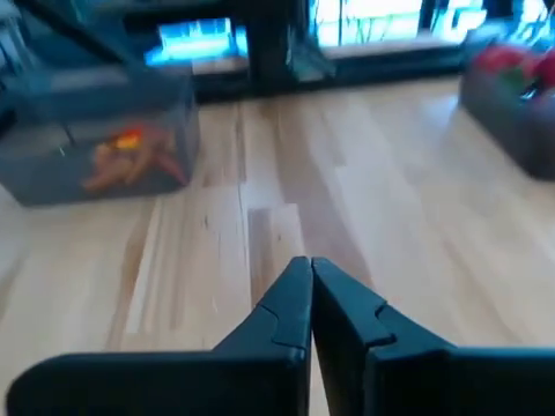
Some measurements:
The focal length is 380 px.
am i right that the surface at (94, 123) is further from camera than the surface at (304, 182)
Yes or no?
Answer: yes
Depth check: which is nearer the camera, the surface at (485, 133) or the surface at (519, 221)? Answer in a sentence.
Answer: When the surface at (485, 133) and the surface at (519, 221) are compared by distance to the camera, the closer is the surface at (519, 221).
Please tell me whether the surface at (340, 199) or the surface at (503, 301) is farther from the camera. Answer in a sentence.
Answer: Between the surface at (340, 199) and the surface at (503, 301), the greater distance from the camera belongs to the surface at (340, 199).
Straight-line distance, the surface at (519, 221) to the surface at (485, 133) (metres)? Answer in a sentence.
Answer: The distance from the surface at (519, 221) to the surface at (485, 133) is 0.136 m.
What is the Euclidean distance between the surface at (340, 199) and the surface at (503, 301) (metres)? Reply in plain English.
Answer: Straight-line distance, the surface at (340, 199) to the surface at (503, 301): 0.149 m.
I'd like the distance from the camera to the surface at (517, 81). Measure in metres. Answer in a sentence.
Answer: In camera coordinates, the surface at (517, 81) has a depth of 0.383 m.
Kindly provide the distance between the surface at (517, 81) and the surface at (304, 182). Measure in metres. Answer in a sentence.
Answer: The segment joining the surface at (517, 81) and the surface at (304, 182) has a length of 0.247 m.
